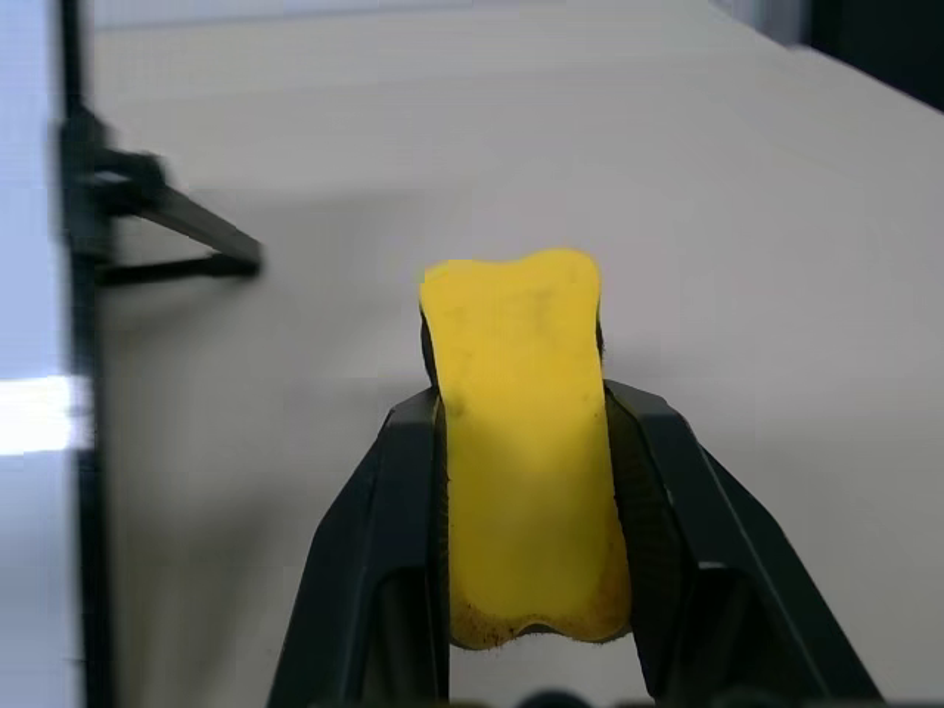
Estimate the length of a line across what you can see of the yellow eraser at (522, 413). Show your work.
Actual size: about 6.0 cm
Edge pixels: (508, 263), (542, 625)
Size in the image = sqrt((542 - 508)^2 + (625 - 263)^2) = 364 px
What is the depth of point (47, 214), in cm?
13.3
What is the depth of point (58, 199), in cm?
12.5
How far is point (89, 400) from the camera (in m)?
0.118
